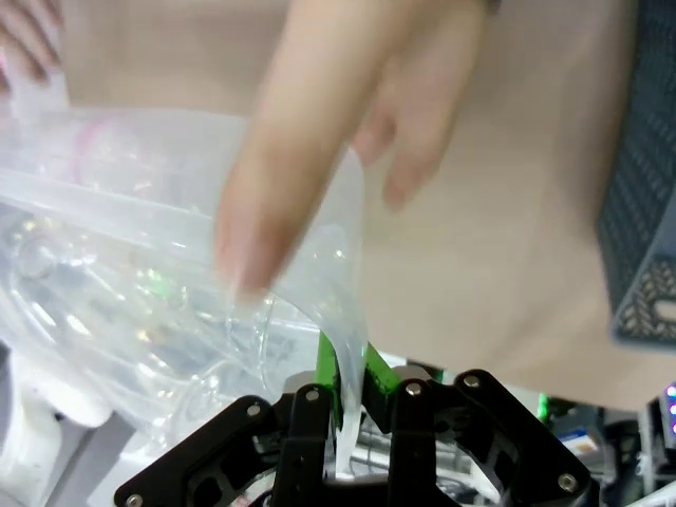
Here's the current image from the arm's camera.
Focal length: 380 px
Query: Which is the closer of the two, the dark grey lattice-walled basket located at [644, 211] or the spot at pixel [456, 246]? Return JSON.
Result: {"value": "dark grey lattice-walled basket located at [644, 211]"}
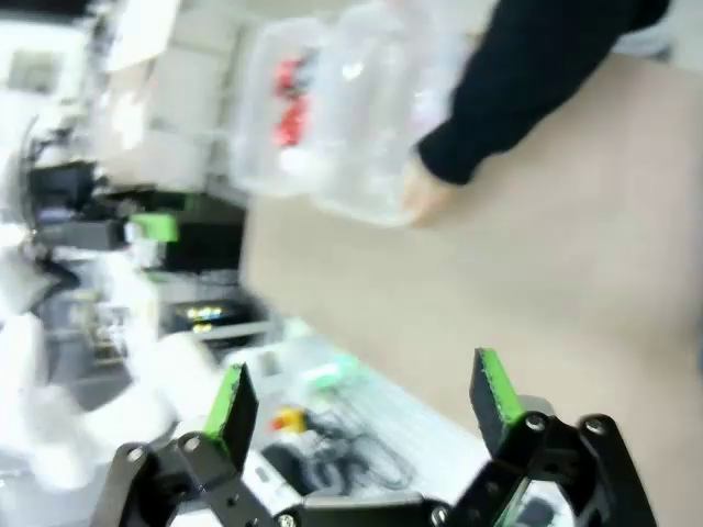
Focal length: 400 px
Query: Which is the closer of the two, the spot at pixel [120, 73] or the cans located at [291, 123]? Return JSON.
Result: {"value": "cans located at [291, 123]"}
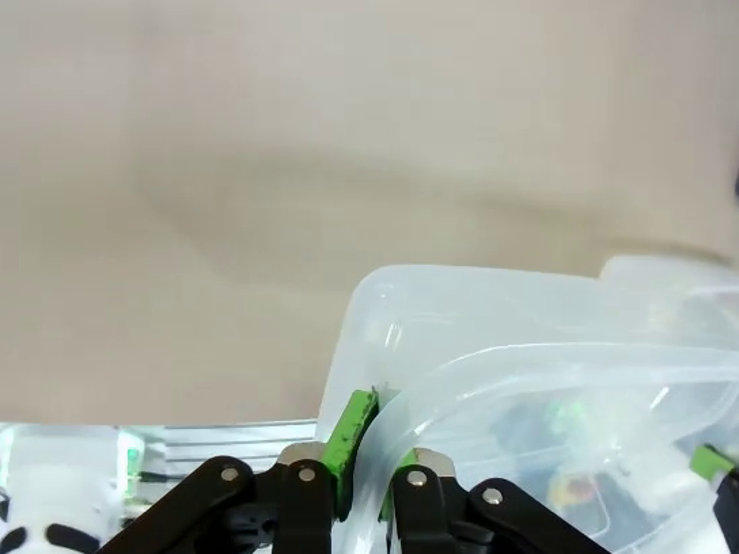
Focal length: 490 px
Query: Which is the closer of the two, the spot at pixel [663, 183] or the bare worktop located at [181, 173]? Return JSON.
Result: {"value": "bare worktop located at [181, 173]"}
